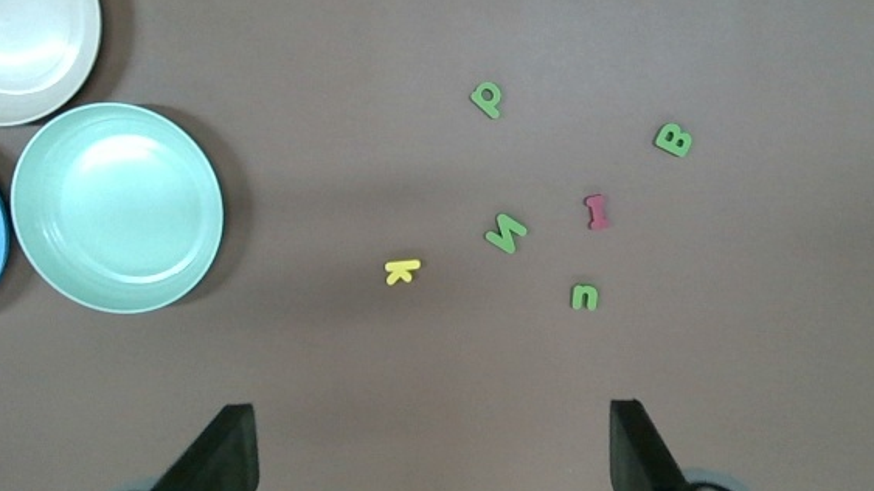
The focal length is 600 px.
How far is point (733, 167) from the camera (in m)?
0.571
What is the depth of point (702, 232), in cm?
58.0
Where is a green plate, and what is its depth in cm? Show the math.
Location: (117, 196)
Endpoints: (11, 208), (222, 208)
Size in pixels = 222 - 11 = 211 px
Actual size ~ 19.5 cm
Depth = focal length * actual size / size in pixels = 600 * 19.5 / 211 = 55.5 cm
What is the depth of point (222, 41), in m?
0.559
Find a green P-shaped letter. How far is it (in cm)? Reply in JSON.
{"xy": [486, 95], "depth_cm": 56.3}
